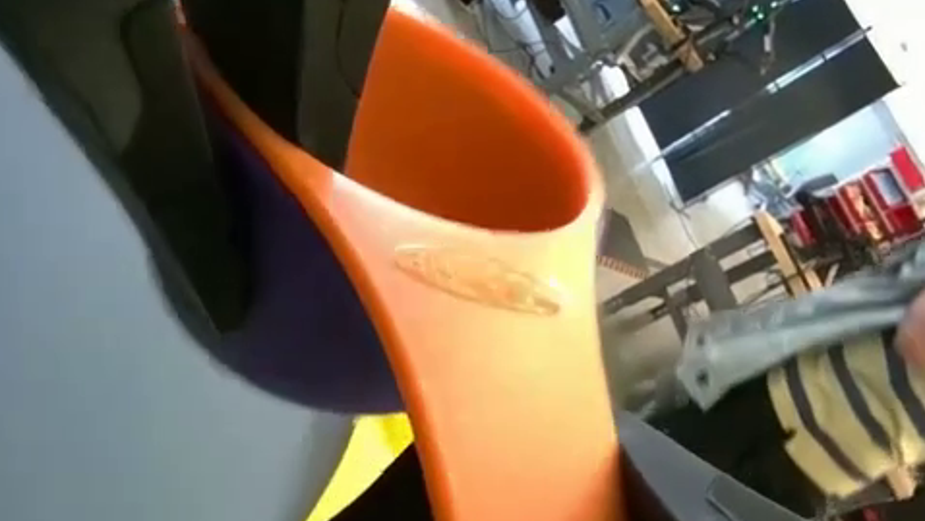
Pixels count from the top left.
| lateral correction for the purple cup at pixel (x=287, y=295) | Left. |
